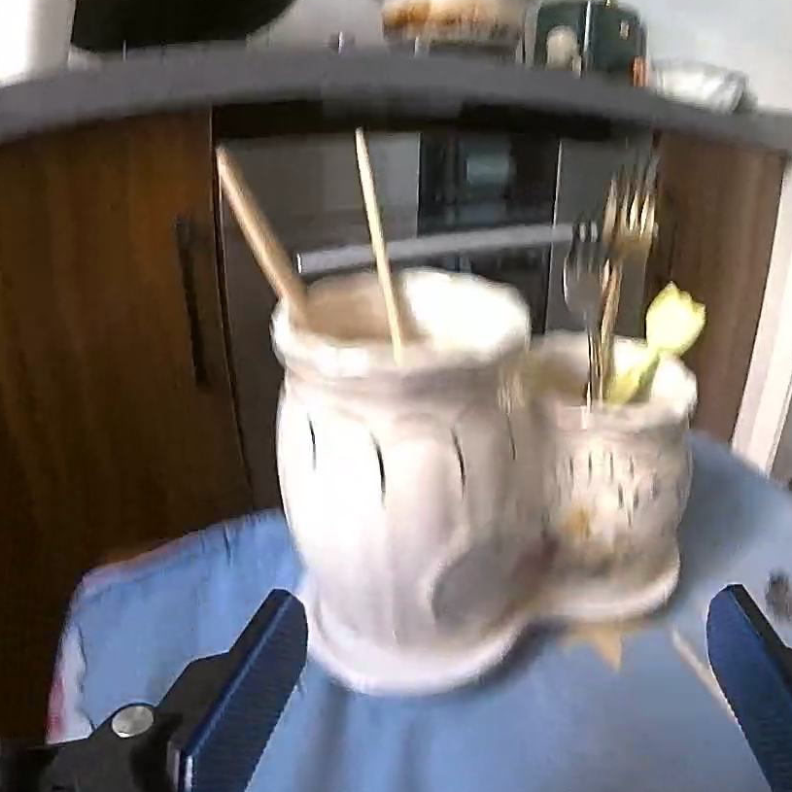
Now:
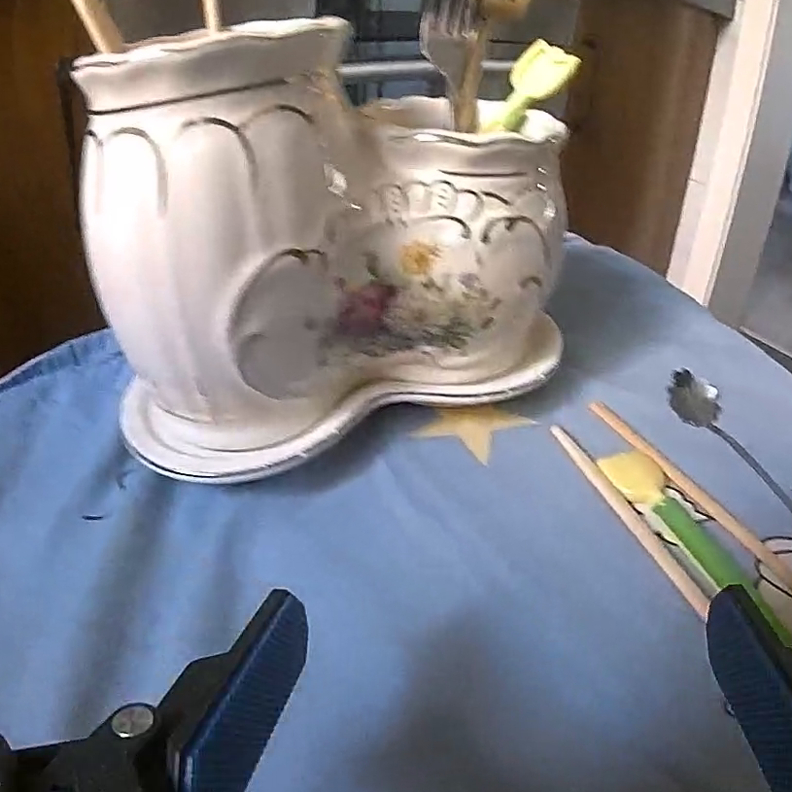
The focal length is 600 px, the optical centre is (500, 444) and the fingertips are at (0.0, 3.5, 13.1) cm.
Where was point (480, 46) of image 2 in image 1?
[613, 285]
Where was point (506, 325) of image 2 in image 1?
[644, 560]
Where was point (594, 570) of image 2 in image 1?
[705, 757]
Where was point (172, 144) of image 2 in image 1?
[391, 439]
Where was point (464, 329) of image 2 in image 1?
[611, 568]
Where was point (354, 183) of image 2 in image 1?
[531, 456]
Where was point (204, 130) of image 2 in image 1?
[418, 428]
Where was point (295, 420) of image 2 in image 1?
[468, 641]
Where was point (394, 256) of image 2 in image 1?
[561, 517]
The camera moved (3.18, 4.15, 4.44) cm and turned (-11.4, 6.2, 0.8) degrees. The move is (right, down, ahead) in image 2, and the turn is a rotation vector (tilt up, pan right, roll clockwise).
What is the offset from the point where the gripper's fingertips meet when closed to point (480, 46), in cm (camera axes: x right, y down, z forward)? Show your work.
In image 1: (613, 285)
Lens distortion: too large to triangulate
Depth by eye ~ 21.2 cm
Right of the camera ~ -0.9 cm
Down from the camera ~ -16.8 cm
Offset = (right, down, depth) - fingertips = (-0.9, -16.8, 21.2) - (0.0, 3.5, 13.1) = (-0.9, -20.3, 8.1) cm
Would closing now pinch that exact spot? no
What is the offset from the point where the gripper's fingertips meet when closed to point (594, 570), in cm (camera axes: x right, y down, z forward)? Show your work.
In image 1: (705, 757)
Lens distortion: too large to triangulate
Depth by eye ~ 19.4 cm
Right of the camera = (x - centre x) * depth / focal length = (594 - 500) * 19.4 / 600 = 3.0 cm
Down from the camera = (y - centre y) * depth / focal length = (570 - 444) * 19.4 / 600 = 4.1 cm
Offset = (right, down, depth) - fingertips = (3.0, 4.1, 19.4) - (0.0, 3.5, 13.1) = (3.0, 0.6, 6.3) cm
Would closing now pinch that exact spot? no
